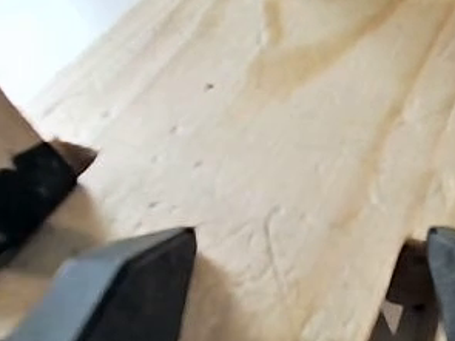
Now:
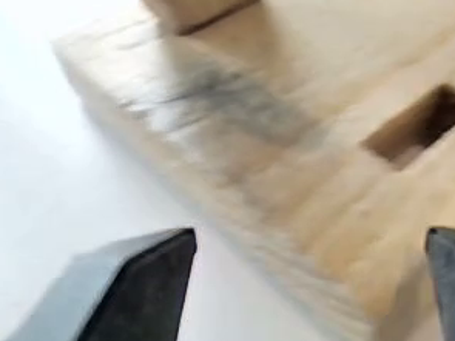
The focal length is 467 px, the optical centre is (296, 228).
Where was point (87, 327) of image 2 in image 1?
on the gripper
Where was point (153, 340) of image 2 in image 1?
on the gripper
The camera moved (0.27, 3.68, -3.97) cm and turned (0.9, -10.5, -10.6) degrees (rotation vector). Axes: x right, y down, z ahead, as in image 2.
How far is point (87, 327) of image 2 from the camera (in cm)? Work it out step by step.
Same point in image 1: it moves with the camera, so can't triangulate
Depth ≈ 6.0 cm
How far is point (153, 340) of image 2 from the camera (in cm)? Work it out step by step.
Same point in image 1: it moves with the camera, so can't triangulate
Depth ≈ 8.2 cm
